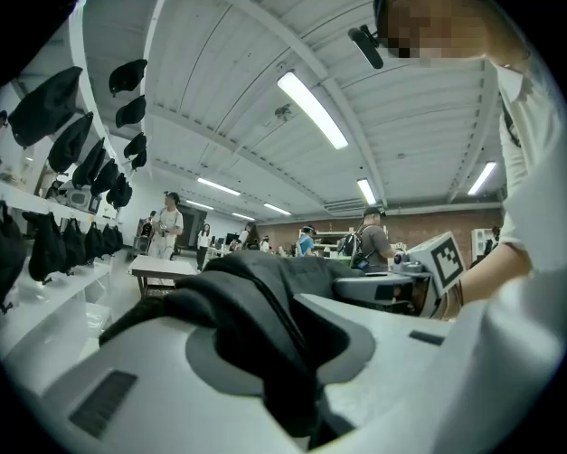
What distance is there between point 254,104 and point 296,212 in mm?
3576

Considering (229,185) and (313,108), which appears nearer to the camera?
(313,108)

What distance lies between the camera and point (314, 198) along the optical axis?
4.10m

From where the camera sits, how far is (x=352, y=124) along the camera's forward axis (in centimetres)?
139.6

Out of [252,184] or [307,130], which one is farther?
[252,184]

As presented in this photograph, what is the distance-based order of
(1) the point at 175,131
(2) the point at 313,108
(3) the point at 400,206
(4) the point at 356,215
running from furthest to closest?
(4) the point at 356,215 > (3) the point at 400,206 > (1) the point at 175,131 > (2) the point at 313,108

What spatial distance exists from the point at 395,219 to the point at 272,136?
13.604 feet

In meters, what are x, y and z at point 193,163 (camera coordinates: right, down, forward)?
(-2.290, -1.643, 2.933)

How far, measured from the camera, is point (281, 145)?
2.29 metres

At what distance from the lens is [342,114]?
1298 millimetres

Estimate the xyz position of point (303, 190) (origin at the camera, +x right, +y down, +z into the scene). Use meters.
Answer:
(0.559, -1.029, 3.729)

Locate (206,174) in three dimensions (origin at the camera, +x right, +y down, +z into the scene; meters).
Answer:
(-2.240, -1.525, 3.525)

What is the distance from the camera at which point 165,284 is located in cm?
135.8

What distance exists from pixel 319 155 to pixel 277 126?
989 millimetres

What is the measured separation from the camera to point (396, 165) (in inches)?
84.20

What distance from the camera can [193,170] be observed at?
10.746ft

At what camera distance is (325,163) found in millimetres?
2637

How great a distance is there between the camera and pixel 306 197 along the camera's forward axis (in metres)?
4.05

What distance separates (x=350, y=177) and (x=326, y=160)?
2.748 ft

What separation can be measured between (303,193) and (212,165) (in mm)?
2543

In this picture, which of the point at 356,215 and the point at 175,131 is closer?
the point at 175,131

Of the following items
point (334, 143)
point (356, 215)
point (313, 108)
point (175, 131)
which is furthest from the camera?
point (356, 215)

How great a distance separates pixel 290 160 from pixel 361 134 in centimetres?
151.0
